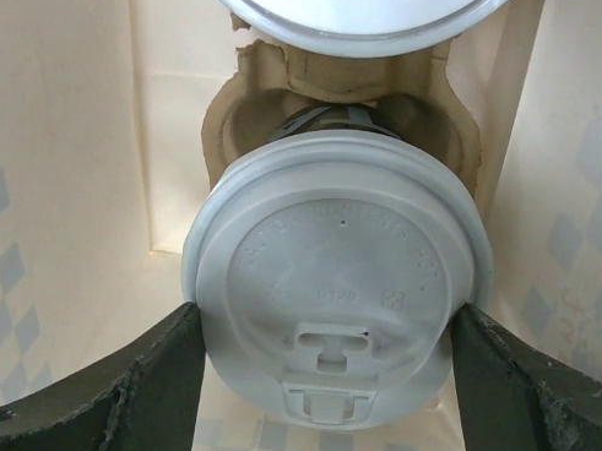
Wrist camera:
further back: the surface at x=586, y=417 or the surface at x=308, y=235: the surface at x=308, y=235
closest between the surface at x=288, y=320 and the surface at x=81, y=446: the surface at x=81, y=446
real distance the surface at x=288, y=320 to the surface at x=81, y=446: 3 inches
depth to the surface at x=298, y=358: 6 inches
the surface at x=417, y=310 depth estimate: 5 inches
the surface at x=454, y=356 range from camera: 6 inches
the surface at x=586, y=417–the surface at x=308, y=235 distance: 3 inches
